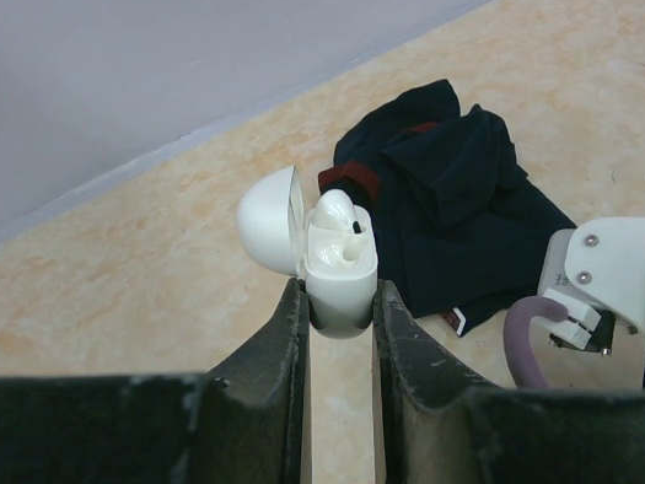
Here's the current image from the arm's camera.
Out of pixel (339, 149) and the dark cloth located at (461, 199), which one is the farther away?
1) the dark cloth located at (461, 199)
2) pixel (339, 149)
2) pixel (339, 149)
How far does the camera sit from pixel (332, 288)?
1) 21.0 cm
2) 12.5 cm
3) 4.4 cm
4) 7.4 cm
2) 12.5 cm
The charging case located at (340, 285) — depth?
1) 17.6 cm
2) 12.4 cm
2) 12.4 cm
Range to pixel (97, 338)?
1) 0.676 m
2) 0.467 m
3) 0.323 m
2) 0.467 m
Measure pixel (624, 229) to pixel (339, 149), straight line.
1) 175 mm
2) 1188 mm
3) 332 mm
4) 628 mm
3) 332 mm
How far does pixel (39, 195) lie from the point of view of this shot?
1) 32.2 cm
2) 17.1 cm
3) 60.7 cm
3) 60.7 cm
